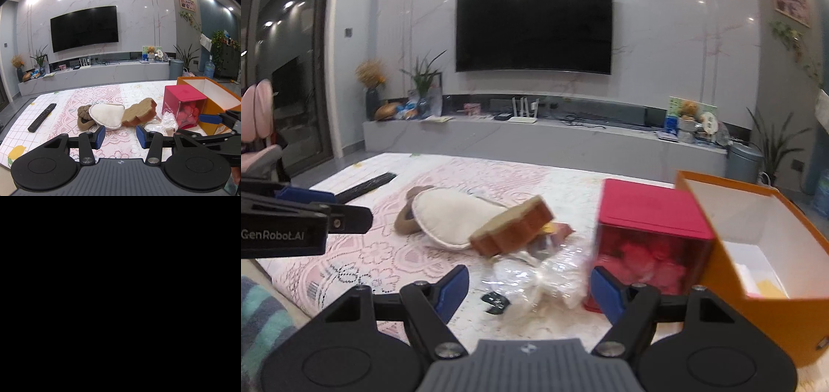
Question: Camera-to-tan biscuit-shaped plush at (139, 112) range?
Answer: approximately 12.9 in

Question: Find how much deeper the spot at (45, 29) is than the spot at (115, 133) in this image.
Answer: approximately 40.8 in

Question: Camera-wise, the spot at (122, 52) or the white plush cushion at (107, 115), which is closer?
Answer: the white plush cushion at (107, 115)

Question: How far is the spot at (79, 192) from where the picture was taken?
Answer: approximately 1.3 in

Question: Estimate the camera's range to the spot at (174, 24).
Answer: approximately 63.9 in

